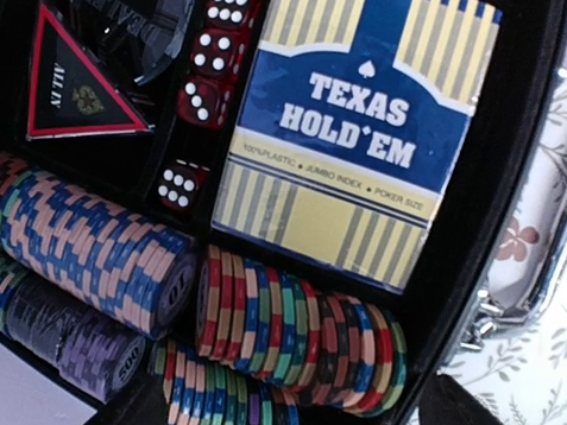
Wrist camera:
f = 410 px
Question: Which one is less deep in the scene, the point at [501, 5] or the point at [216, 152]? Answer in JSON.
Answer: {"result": "point at [501, 5]"}

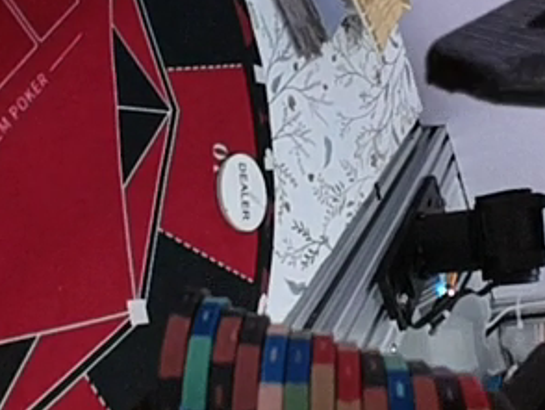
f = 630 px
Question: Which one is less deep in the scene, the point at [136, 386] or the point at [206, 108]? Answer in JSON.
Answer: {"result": "point at [136, 386]"}

